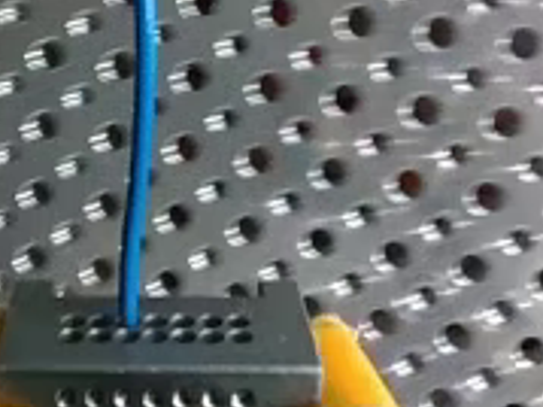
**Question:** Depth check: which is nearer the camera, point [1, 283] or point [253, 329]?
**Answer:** point [253, 329]

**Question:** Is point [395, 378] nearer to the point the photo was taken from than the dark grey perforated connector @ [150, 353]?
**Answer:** Nope.

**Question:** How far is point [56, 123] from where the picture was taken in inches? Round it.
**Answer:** 10

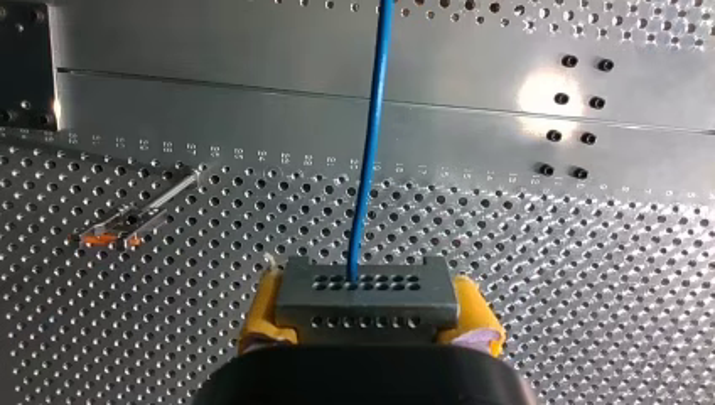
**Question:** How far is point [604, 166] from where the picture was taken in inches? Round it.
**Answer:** 17

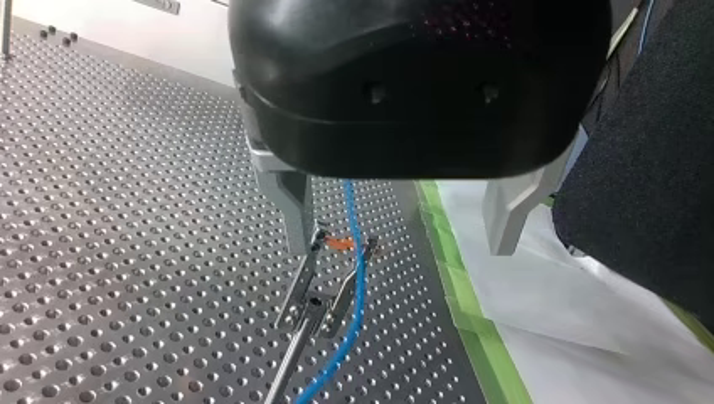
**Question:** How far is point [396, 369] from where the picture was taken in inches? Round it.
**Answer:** 17

